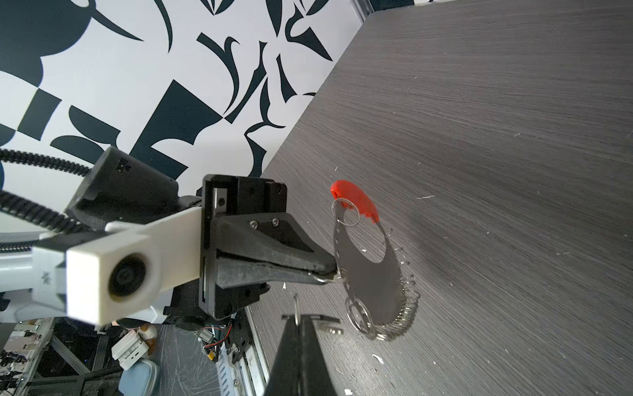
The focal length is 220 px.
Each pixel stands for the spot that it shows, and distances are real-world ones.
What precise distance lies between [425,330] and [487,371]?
59mm

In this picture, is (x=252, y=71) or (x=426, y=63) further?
(x=252, y=71)

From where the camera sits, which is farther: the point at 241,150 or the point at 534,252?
the point at 241,150

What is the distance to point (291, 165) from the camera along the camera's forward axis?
577 mm

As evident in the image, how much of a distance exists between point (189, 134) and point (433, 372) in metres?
0.667

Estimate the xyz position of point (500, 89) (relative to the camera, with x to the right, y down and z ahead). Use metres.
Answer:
(0.279, -0.146, 0.309)

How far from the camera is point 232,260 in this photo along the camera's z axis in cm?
14.7

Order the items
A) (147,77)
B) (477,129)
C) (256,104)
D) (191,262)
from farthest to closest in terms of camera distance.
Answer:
(256,104) > (147,77) > (477,129) > (191,262)

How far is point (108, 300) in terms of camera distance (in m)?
0.100

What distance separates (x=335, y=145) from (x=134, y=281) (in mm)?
440

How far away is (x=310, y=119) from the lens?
1.968ft

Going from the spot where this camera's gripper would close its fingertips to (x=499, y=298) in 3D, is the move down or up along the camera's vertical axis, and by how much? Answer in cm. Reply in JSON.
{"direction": "down", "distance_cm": 4.6}

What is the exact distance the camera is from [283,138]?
725mm

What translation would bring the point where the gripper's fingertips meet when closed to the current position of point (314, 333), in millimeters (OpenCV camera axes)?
(6, -5, -14)

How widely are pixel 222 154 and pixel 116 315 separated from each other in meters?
0.604

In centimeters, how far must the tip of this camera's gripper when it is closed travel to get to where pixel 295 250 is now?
4.9

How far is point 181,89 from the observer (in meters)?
0.543

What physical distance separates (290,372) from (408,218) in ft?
1.014

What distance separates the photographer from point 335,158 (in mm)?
479

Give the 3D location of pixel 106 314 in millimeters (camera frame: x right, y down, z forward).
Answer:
(-88, 48, 99)

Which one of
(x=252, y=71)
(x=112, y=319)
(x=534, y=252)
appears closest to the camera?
(x=112, y=319)

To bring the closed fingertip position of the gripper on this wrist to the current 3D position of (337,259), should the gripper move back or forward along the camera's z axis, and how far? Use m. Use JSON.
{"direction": "forward", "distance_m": 0.044}

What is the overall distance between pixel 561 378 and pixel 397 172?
265mm

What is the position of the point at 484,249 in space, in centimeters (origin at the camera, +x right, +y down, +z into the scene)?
(21.1, 5.3, 25.5)

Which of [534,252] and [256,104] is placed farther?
[256,104]

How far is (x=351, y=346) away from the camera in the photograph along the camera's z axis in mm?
313

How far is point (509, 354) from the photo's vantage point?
21.3 cm
